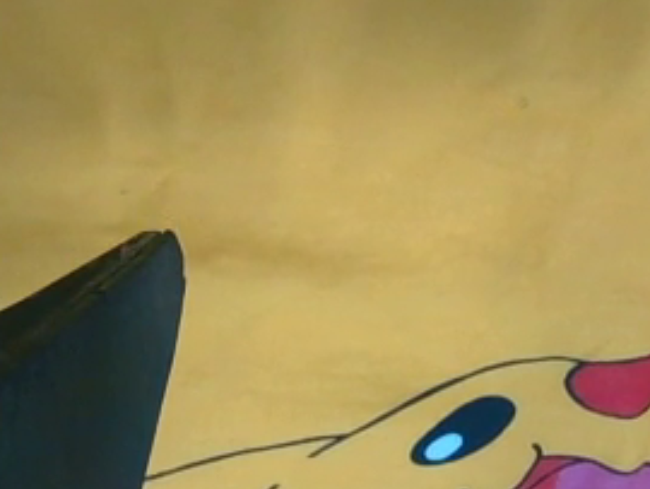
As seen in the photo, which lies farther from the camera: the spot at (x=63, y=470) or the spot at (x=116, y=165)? The spot at (x=116, y=165).
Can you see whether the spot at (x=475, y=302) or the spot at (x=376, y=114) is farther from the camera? The spot at (x=475, y=302).
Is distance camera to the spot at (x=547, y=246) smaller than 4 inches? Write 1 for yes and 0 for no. 0
